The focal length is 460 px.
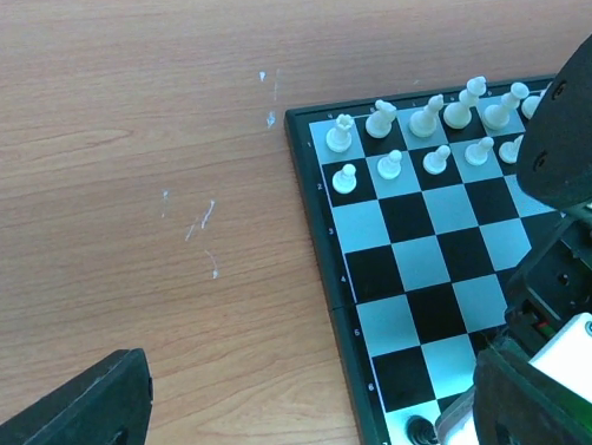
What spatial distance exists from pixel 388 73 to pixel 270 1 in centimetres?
11.4

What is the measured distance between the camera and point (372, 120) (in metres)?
0.314

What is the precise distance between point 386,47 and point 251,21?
110mm

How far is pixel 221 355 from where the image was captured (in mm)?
281

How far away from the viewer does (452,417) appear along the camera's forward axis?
180 millimetres

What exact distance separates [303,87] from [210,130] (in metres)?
0.078

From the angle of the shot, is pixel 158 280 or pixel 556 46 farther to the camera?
pixel 556 46

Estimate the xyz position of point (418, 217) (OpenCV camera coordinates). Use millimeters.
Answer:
(81, -3, 304)

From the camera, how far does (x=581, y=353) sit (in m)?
0.170

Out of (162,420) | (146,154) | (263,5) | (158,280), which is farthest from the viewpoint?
(263,5)

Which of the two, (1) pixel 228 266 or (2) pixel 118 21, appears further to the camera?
(2) pixel 118 21

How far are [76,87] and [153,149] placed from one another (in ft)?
0.251

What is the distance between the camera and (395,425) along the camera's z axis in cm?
26.1

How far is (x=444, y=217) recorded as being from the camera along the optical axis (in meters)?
0.305

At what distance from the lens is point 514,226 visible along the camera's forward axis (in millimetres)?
307

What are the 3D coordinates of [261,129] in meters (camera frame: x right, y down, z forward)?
(-0.025, -0.068, 0.334)

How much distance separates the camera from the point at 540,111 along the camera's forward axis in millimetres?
138

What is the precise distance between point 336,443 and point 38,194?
24.5cm

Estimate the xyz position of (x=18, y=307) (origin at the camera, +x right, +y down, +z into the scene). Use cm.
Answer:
(-16.6, 5.1, 28.0)

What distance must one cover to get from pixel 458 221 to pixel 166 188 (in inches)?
7.75

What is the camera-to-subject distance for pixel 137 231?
0.302 meters

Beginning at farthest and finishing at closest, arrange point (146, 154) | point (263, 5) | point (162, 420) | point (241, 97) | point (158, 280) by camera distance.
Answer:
1. point (263, 5)
2. point (241, 97)
3. point (146, 154)
4. point (158, 280)
5. point (162, 420)

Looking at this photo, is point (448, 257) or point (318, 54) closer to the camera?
point (448, 257)
